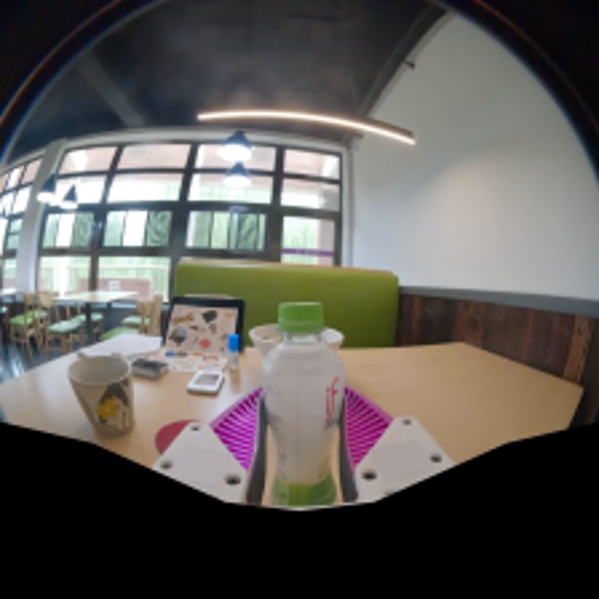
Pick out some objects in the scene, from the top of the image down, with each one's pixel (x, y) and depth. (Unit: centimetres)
black pendant lamp: [236, 148], 164.3 cm
black pendant lamp: [236, 177], 212.1 cm
green bench: [356, 303], 128.5 cm
wooden chair: [148, 311], 166.2 cm
tablet with stickers: [201, 324], 63.5 cm
white bowl: [266, 338], 52.5 cm
white paper: [129, 346], 53.6 cm
white paper: [177, 362], 49.3 cm
white smartphone: [201, 381], 40.4 cm
red round coaster: [167, 434], 22.7 cm

